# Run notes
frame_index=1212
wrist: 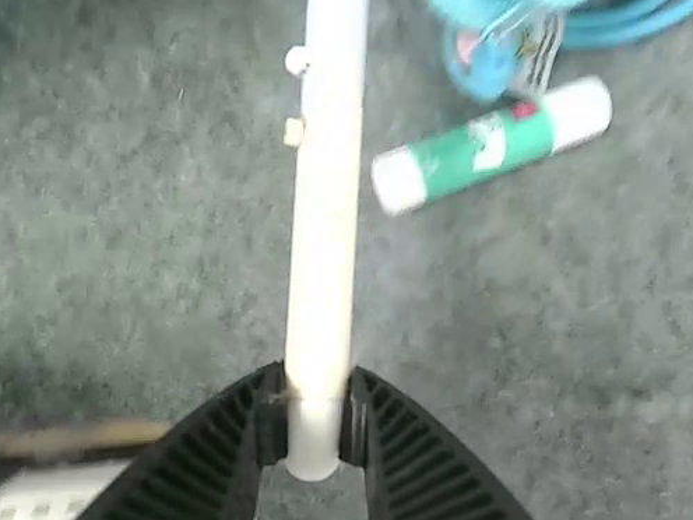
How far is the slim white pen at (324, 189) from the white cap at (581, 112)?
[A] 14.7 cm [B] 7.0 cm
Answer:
[A]
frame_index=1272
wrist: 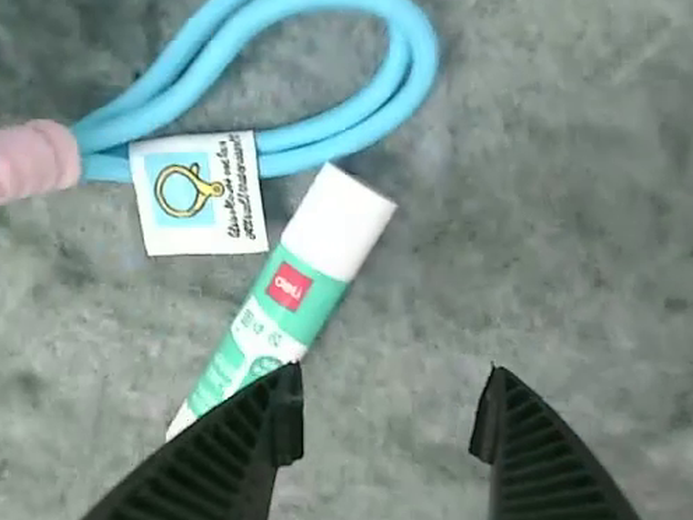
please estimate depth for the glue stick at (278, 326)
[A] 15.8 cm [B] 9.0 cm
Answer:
[A]
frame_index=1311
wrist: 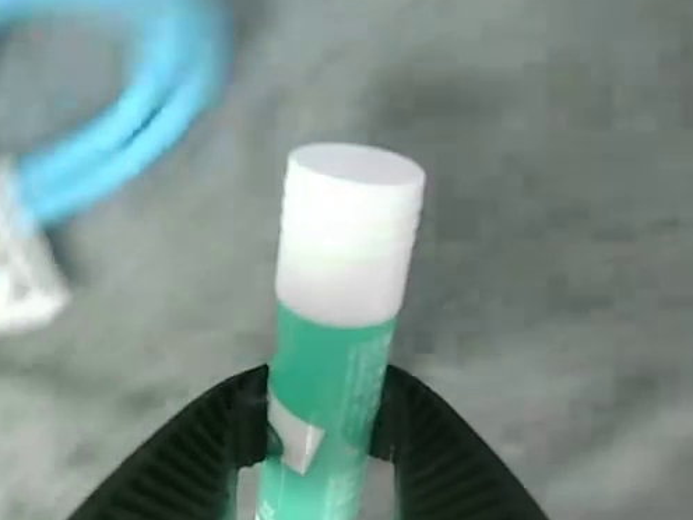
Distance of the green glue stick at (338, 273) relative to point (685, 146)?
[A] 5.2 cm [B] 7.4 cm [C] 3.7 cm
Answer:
[B]
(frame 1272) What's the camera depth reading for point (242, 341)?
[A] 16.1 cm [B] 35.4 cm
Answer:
[A]
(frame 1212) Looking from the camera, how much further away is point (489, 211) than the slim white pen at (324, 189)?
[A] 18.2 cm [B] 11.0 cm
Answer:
[B]
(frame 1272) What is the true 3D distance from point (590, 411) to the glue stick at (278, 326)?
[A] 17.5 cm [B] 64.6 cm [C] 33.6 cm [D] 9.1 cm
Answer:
[D]
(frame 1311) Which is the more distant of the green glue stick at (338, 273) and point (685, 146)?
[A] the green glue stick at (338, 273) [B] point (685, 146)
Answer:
[B]
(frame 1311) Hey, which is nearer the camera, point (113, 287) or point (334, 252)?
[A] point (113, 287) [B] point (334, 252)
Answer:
[B]
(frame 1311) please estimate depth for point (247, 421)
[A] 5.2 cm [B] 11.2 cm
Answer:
[B]
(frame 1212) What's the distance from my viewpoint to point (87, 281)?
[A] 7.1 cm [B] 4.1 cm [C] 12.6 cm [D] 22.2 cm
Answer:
[D]
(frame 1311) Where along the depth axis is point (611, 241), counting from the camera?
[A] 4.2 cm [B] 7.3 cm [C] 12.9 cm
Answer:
[C]
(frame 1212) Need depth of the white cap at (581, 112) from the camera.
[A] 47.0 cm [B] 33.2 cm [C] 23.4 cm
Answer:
[C]
